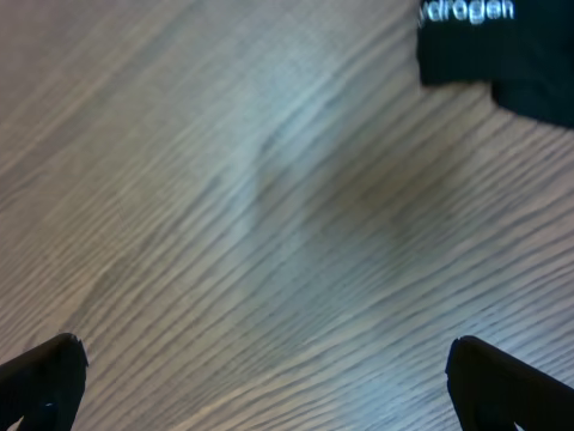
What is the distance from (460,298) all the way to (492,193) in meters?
0.07

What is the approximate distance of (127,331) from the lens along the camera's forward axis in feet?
0.90

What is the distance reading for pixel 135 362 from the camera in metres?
0.28

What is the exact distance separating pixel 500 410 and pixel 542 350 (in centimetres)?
19.6

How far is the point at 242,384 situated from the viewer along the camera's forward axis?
10.59 inches

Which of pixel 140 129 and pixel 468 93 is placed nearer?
pixel 468 93

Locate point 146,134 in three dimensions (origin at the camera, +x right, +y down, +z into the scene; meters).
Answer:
(-0.089, -0.051, 0.240)

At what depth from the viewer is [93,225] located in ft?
0.85

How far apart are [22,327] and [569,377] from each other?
0.37 m

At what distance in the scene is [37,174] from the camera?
0.842ft

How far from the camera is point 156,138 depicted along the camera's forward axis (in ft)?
0.79

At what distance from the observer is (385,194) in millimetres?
229

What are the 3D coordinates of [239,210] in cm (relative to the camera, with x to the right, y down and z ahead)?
(-3.0, -0.3, 24.3)

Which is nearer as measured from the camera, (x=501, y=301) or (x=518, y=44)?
(x=518, y=44)

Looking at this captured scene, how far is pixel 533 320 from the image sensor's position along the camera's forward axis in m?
0.23

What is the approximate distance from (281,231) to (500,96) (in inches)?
5.49

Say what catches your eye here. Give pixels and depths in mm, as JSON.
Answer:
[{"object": "black T-shirt", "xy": [537, 54], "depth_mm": 192}]

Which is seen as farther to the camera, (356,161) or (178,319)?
(178,319)
